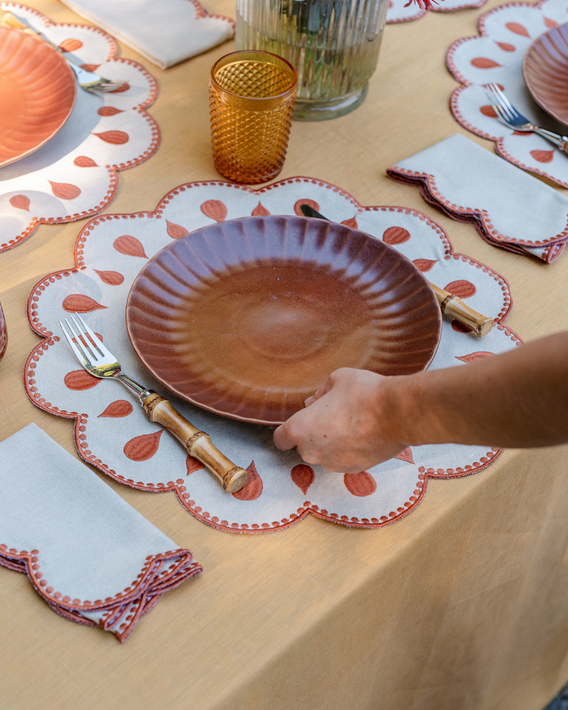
Edge to edge, how wide is the amber glass tumbler near column 250, row 114 (cm)?
Approximately 7.5 centimeters.
What distance is the scalloped placemat near column 241, row 442 from the camera at (cm)?
Maybe 79.6 centimeters.
The scalloped placemat near column 241, row 442 vs the amber glass tumbler near column 250, row 114: which is larger in real life?
Probably the scalloped placemat.
how far away is the brown ceramic plate near column 278, row 313 from the silver cutlery near column 442, row 296
[cm]
roughly 14.3 centimeters
Which is at a greater distance from the camera, the amber glass tumbler near column 250, row 114 or the fork near column 151, row 404?
My answer is the amber glass tumbler.
How long is the brown ceramic plate near column 278, row 313 at its longest point (cm)?
That's around 25.4 centimeters.
